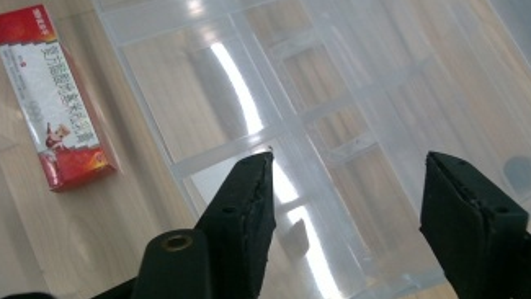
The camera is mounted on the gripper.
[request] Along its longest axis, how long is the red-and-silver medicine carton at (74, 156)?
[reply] At full length, the red-and-silver medicine carton at (74, 156) measures close to 138 mm.
